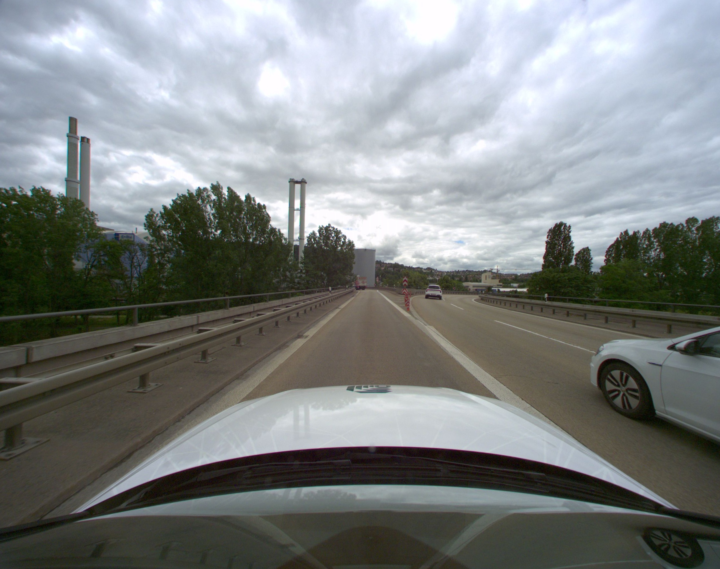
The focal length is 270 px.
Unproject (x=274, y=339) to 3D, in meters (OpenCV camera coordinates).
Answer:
(-2.38, 1.45, 7.06)

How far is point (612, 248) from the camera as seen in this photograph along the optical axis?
64.7 m

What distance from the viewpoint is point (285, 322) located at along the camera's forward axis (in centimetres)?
986

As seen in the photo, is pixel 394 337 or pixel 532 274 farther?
pixel 532 274

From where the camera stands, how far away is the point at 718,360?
2384mm

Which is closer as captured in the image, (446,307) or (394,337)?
(394,337)

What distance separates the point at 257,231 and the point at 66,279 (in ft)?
97.5

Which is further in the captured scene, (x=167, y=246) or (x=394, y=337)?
(x=167, y=246)

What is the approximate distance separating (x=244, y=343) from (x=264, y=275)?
140 ft

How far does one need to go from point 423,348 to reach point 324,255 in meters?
41.9

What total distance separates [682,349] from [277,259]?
141 ft

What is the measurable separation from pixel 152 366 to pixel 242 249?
52.0 meters

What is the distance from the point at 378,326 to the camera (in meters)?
9.56

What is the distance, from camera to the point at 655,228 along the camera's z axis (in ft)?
199

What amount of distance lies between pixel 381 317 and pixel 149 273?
1991 inches

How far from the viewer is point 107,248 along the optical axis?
1640 inches

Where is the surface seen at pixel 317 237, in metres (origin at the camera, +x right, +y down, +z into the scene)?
(-7.96, -7.46, 45.14)

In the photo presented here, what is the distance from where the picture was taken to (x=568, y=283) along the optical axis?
4927 cm

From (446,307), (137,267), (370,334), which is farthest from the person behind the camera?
(137,267)

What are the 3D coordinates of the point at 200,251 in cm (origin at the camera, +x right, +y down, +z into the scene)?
(-2482, -461, 4053)

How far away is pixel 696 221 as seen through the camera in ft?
205

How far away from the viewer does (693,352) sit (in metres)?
2.65

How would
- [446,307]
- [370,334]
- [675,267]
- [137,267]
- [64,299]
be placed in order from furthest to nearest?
[675,267]
[64,299]
[137,267]
[446,307]
[370,334]
